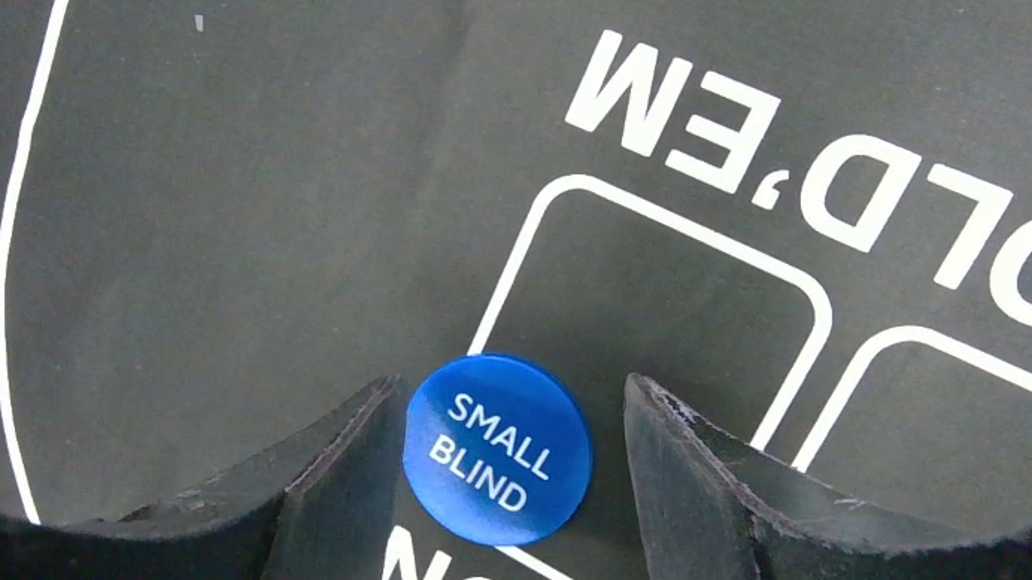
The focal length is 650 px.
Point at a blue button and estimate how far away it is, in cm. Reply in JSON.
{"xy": [495, 449], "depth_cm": 15.8}
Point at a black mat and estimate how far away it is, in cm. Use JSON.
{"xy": [245, 167], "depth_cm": 17.3}
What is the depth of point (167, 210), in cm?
18.2
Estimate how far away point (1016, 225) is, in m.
0.128
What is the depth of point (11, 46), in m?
0.190
